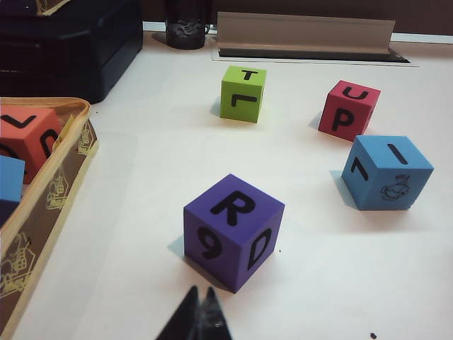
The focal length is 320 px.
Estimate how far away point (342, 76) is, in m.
0.555
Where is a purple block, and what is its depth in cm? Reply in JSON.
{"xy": [233, 230], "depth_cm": 20.1}
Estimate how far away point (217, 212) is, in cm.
21.2
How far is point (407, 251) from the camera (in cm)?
26.2
